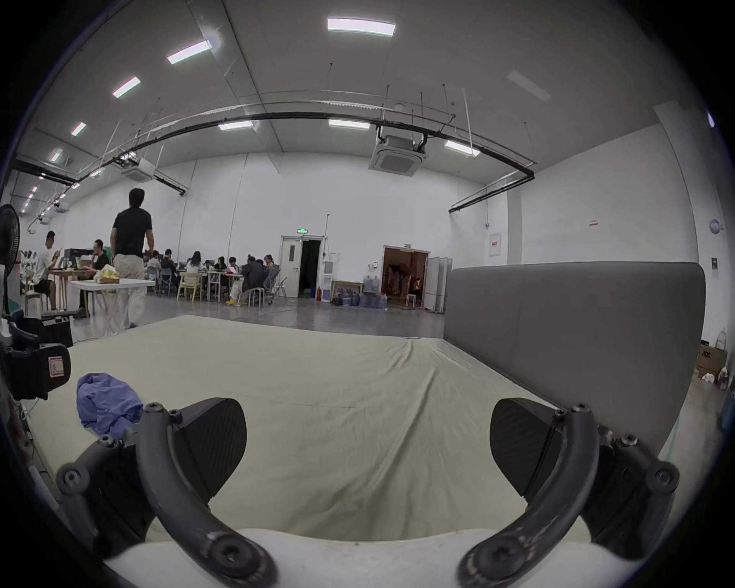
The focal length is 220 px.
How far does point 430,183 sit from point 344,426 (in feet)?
28.384

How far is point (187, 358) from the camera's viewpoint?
0.672m

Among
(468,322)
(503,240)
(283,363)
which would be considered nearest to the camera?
(283,363)

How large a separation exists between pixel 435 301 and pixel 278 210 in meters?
6.110

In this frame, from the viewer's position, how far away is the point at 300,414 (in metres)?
0.517

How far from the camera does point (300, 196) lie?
6.854m

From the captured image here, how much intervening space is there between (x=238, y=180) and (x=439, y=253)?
26.231 ft

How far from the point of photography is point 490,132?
13.820 ft

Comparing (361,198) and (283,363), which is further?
(361,198)

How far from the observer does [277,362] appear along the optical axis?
0.836m

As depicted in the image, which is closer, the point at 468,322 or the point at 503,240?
the point at 468,322

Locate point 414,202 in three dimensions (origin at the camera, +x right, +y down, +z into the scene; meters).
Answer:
(1.705, -3.358, 7.418)

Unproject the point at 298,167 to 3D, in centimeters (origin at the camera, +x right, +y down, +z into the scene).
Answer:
(-247.8, -454.2, 673.2)

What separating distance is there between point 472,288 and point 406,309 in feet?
20.158

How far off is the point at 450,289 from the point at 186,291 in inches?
239.65

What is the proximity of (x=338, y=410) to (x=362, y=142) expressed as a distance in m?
7.698

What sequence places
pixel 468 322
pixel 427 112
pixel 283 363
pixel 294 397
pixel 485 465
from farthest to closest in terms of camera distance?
pixel 427 112 > pixel 468 322 > pixel 283 363 > pixel 294 397 > pixel 485 465

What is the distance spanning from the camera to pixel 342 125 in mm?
4975

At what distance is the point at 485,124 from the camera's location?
13.023ft

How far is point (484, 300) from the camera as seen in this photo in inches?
41.59

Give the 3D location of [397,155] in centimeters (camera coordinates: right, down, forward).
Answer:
(59.5, -271.6, 367.4)

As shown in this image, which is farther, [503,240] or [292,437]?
[503,240]

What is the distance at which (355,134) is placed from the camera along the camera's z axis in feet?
18.649
